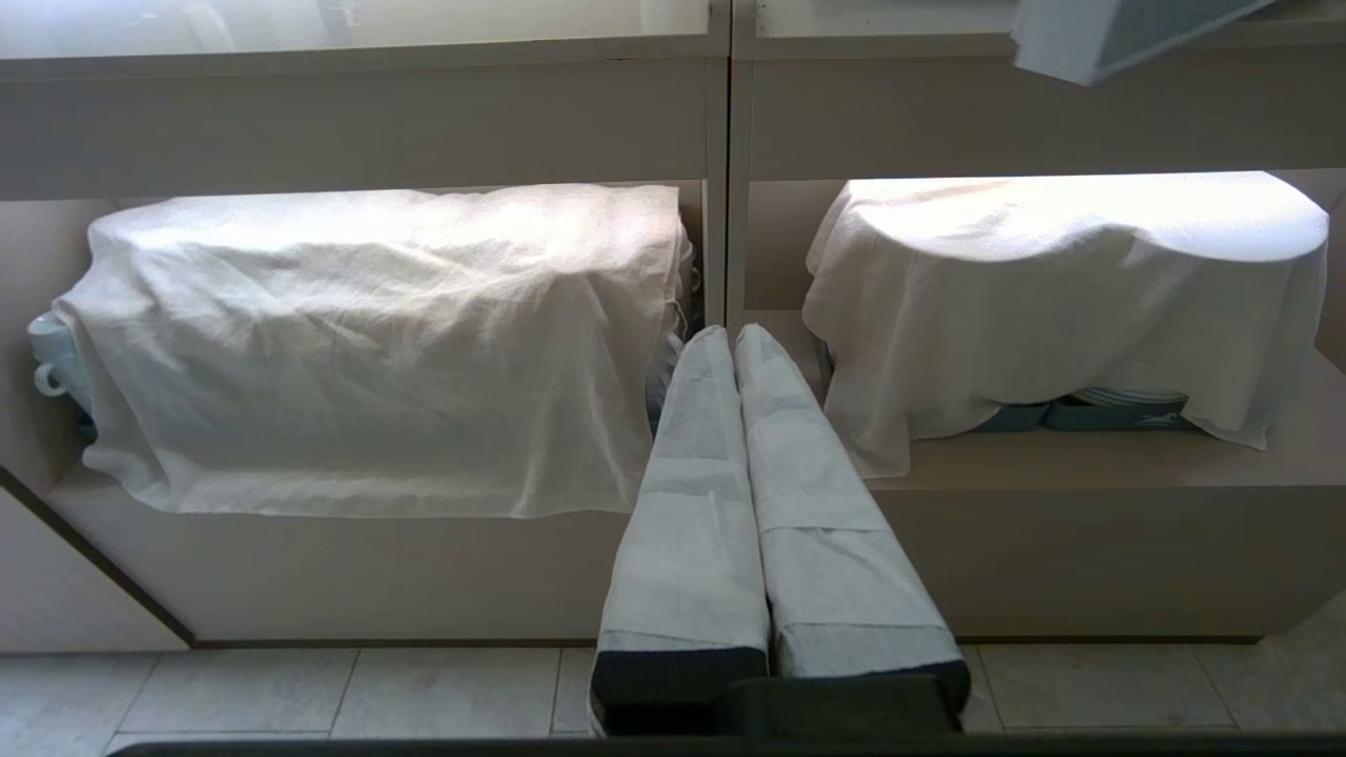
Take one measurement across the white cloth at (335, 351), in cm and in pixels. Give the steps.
True size: about 68.5 cm
Opposite edges: (79, 351), (653, 351)
Apparent size = 653 - 79 = 574 px
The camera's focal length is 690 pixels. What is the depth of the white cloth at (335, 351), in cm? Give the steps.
Depth = focal length * true size / apparent size = 690 * 68.5 / 574 = 82.3 cm
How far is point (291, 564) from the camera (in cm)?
94.5
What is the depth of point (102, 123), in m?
0.508
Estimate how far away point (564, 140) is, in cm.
51.8
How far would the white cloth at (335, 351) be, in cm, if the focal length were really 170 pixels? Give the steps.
Depth = focal length * true size / apparent size = 170 * 68.5 / 574 = 20.3 cm
